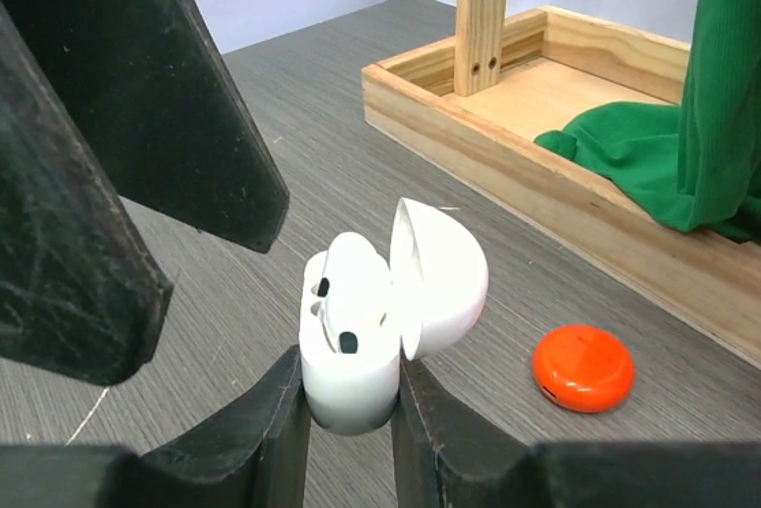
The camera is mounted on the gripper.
Q1. Which direction of camera yaw, left or right, would bring the orange disc closer to the middle of the image?
A1. Right.

Q2. To centre the orange disc in the shot, which way should the camera pan, left or right?
A2. Right.

